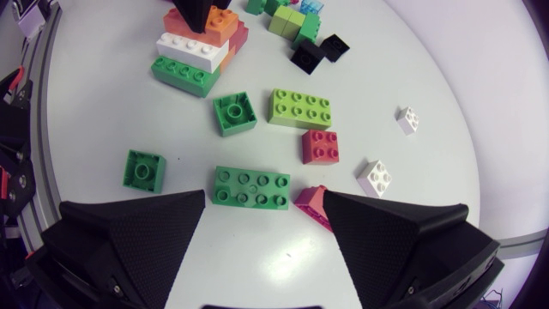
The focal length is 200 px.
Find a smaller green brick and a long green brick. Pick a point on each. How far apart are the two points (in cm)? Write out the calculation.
Smaller green brick: at (146, 164), depth: about 13.8 cm
Long green brick: at (298, 110), depth: about 18.6 cm
Offset across the image: about 13.8 cm
Depth offset = 18.6 - 13.8 = 4.8 cm
Straight-line distance = sqrt(offset across the image^2 + depth offset^2) = sqrt(13.8^2 + 4.8^2) = 14.6 cm
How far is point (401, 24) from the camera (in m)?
0.405
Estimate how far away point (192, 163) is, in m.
0.167
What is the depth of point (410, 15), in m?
0.395
